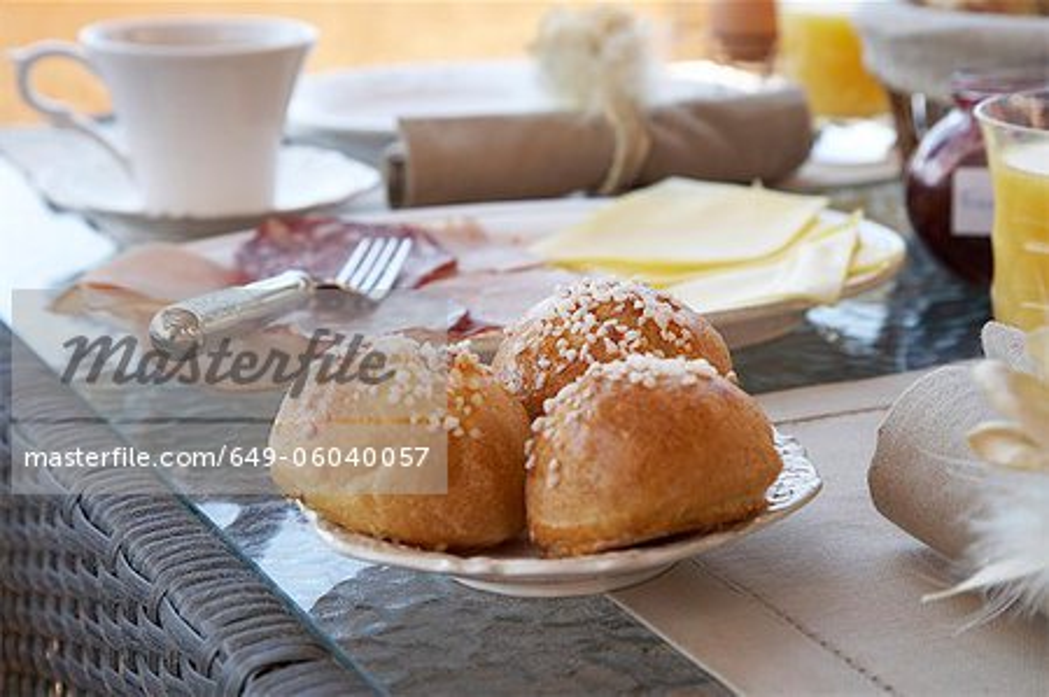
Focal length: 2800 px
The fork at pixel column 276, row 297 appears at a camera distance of 37.8 inches.
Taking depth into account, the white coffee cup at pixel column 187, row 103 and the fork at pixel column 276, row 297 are 9.8 inches apart.
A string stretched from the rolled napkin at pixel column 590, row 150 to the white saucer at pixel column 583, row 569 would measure 19.4 inches.
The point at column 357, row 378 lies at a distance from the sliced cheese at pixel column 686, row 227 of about 12.4 inches.
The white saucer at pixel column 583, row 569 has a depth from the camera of 30.6 inches.
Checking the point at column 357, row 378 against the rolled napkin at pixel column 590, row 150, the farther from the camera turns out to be the rolled napkin at pixel column 590, row 150.
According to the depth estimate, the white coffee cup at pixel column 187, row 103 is 46.7 inches from the camera.
